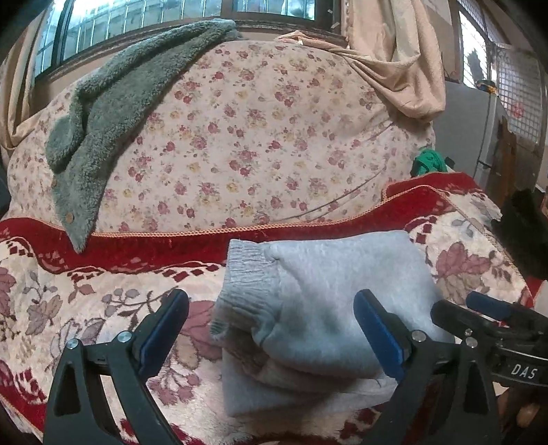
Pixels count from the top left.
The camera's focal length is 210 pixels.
The 3D distance between point <381, 155> and point <201, 201> comes to 52.1 centimeters.
From where the picture was taken, point <267, 247> is about 21.1 centimeters away.
Point <434, 198> appears at a camera distance of 44.4 centimeters.
The distance from the camera to point <152, 195> is 42.6 centimeters.
Between point <201, 201> and point <391, 251>, the one closer to the camera is point <391, 251>.
The distance from the camera to point <180, 75> comes out to 40.3 centimeters.
In camera coordinates, point <381, 155> has a depth of 56.2 centimeters.
